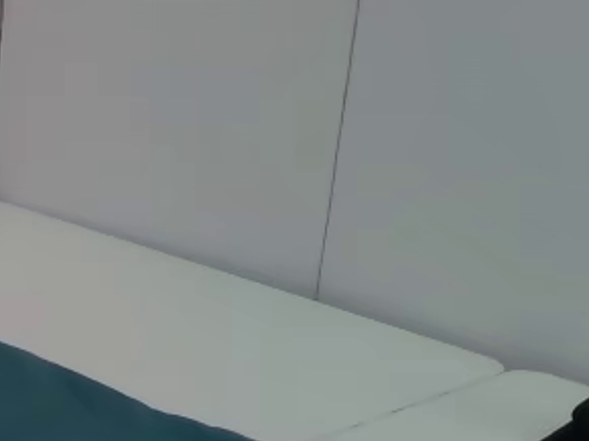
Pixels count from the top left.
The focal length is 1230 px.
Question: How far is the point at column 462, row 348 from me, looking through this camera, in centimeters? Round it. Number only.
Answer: 97

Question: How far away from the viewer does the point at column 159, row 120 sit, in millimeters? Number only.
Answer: 1131

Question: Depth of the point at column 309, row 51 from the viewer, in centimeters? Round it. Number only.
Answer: 104

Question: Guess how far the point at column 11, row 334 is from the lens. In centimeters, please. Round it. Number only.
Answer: 83

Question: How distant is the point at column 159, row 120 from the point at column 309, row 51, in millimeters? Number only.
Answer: 171

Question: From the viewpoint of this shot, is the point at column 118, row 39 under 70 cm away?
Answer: Nope.

